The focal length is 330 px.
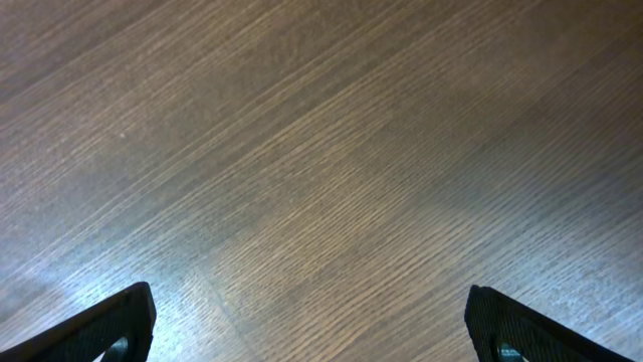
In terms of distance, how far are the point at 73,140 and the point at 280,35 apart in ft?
0.53

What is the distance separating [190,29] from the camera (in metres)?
0.23

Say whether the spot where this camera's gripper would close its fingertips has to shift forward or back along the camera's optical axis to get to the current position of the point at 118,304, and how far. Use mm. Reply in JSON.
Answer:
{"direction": "back", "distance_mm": 18}

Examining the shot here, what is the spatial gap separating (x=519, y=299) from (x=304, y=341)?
0.469 ft

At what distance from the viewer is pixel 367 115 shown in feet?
0.72

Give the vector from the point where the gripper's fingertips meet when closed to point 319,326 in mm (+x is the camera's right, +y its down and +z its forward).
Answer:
(1, 62, 119)

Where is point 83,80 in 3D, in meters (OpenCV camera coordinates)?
(-0.165, -0.070, 0.227)

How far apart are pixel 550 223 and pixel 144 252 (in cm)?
27.1

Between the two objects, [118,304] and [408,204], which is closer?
[118,304]

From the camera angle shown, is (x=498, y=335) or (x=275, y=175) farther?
(x=275, y=175)

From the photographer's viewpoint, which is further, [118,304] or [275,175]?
[275,175]

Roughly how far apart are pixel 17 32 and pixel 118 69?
0.257 feet

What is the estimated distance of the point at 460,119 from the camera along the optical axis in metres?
0.22

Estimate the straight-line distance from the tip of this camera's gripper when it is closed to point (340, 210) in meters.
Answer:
0.12

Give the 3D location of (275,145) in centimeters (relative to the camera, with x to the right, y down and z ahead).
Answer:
(-2.9, -2.3, 22.1)

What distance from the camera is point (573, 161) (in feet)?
0.70

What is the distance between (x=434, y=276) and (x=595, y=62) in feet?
0.59

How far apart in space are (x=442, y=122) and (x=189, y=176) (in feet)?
0.57

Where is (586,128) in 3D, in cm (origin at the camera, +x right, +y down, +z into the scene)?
(17.8, -3.4, 21.4)

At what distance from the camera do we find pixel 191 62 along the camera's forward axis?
8.89 inches

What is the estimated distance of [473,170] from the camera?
0.22 meters

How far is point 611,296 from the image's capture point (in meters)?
0.21

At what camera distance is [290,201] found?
8.61 inches

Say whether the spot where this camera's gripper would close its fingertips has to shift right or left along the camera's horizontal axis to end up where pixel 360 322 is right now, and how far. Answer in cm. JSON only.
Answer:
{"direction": "right", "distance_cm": 2.7}

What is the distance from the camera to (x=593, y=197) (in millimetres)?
212
